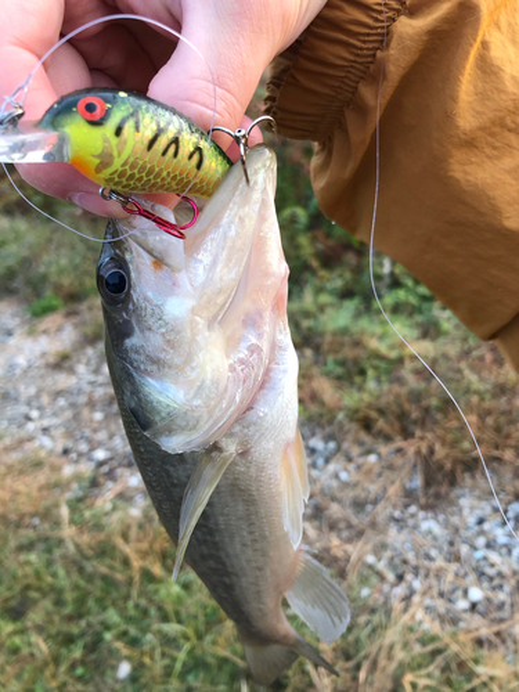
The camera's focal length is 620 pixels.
[INFO] required jaw opening for the green and yellow lure seen at <136, 143> (cm): 2.4
[INFO] required jaw opening for the treble hook seen at <148, 215> (cm): 1.2
[INFO] the treble hook seen at <148, 215> length (cm): 2.8
[INFO] nearer of the green and yellow lure seen at <136, 143> and the treble hook seen at <148, 215>: green and yellow lure
